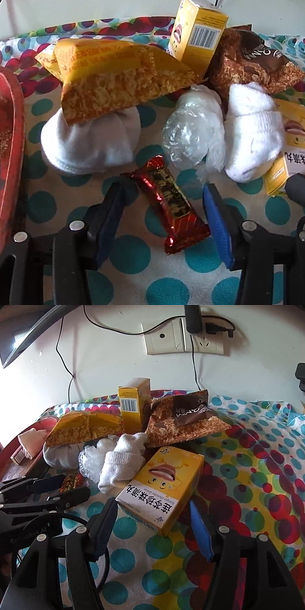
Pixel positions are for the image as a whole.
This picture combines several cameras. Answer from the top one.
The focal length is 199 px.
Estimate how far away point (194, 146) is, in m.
0.119
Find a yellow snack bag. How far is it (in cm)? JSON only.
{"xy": [118, 79], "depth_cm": 11.2}
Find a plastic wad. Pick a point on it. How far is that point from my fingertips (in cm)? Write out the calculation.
Where the fingertips would meet: pixel (163, 186), depth: about 13.1 cm
Plastic wad: pixel (192, 131), depth: about 11.8 cm
Forward = object depth - fingertip depth = 11.8 - 13.1 = -1.3 cm
Right of the fingertips: about 1.8 cm
Down from the fingertips: about -3.7 cm
Total distance = sqrt(forward^2 + right^2 + down^2) = sqrt((-1.3)^2 + 1.8^2 + (-3.7)^2) = 4.3 cm
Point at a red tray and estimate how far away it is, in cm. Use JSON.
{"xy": [14, 105], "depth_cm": 11.6}
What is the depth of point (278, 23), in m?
0.321
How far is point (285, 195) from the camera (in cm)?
13.5
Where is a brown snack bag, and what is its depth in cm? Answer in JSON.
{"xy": [257, 63], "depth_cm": 17.8}
